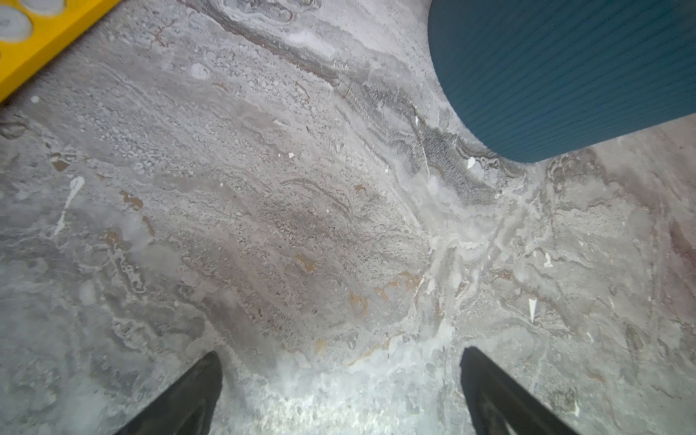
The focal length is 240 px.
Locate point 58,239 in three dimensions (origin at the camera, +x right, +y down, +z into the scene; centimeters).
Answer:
(-13.4, 0.7, 11.5)

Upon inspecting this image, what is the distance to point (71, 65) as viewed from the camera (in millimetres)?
127

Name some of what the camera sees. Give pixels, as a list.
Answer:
- yellow calculator (37, 37)

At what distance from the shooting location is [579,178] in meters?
0.27

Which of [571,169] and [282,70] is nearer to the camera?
[282,70]

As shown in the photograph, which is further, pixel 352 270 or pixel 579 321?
pixel 579 321

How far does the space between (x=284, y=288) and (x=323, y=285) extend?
24 millimetres

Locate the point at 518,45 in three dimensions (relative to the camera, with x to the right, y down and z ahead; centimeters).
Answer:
(11.6, -10.9, 16.0)

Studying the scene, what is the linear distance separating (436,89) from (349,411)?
242 mm

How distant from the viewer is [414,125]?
20.1 cm

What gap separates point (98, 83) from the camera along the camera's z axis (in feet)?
0.43

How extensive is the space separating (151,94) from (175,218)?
0.07 m

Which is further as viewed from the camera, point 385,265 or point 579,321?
point 579,321

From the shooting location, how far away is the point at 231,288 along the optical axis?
0.14 meters

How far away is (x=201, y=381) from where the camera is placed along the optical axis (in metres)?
0.08

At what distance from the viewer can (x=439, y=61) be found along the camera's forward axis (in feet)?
0.69

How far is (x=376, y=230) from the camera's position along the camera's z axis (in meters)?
0.17

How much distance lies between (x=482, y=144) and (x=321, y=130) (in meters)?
0.15
